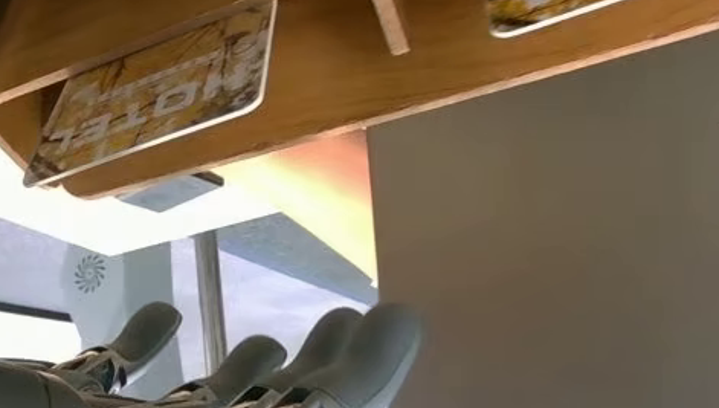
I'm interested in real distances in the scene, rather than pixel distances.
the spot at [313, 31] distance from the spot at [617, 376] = 6.3 inches
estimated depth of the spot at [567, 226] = 10.7 inches
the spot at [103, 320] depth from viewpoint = 53.3 inches
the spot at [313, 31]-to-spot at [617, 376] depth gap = 3.0 inches
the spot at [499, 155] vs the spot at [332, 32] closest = The spot at [332, 32]
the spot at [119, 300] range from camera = 52.9 inches
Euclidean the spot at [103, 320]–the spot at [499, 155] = 49.2 inches
